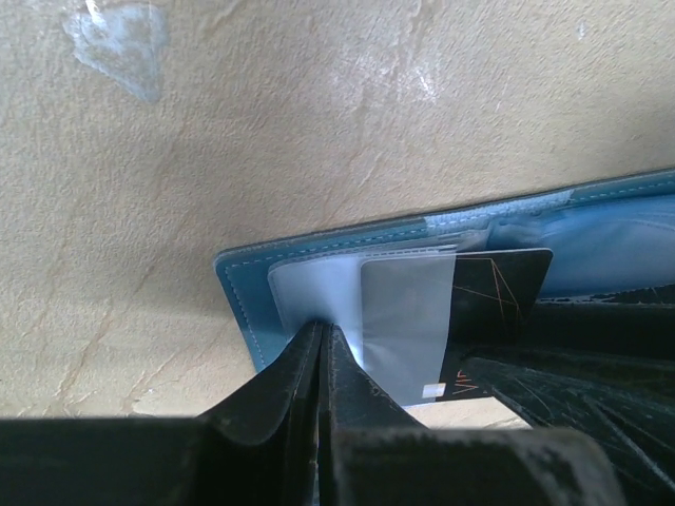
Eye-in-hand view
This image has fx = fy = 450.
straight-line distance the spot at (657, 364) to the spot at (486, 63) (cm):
8.6
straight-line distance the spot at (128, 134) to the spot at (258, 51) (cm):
3.2
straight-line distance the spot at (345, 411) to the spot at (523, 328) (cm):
9.4
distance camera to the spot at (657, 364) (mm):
112
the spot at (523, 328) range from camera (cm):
15.0
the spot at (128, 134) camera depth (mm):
92
